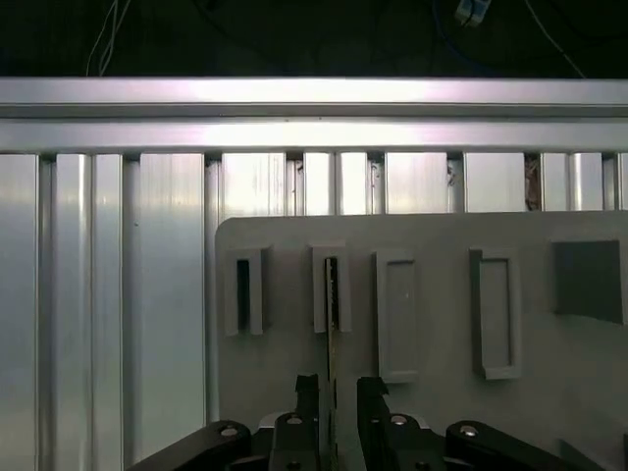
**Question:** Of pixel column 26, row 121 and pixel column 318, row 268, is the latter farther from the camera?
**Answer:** no

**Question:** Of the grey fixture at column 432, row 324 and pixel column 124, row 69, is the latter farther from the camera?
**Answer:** yes

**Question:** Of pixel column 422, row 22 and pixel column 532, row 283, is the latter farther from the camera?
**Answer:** no

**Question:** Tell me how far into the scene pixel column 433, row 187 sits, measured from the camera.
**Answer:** around 19.2 cm

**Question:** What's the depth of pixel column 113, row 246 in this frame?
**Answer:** around 18.8 cm

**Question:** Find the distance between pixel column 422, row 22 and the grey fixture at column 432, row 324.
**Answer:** around 108.0 cm

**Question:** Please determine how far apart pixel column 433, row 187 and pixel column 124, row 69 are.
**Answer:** around 107.6 cm

